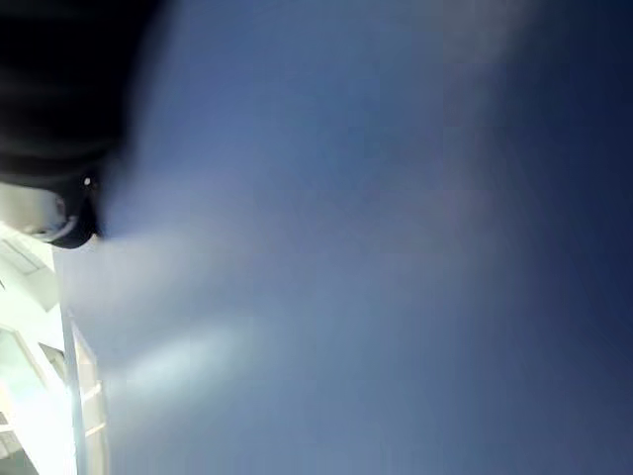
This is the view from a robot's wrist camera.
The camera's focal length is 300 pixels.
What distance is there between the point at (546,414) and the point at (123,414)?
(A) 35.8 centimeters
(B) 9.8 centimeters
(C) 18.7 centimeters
B
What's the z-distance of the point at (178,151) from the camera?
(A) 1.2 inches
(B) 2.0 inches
B
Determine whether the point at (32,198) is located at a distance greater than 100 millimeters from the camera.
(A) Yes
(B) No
B
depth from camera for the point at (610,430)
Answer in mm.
18 millimeters
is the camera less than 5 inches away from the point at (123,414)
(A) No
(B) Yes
B
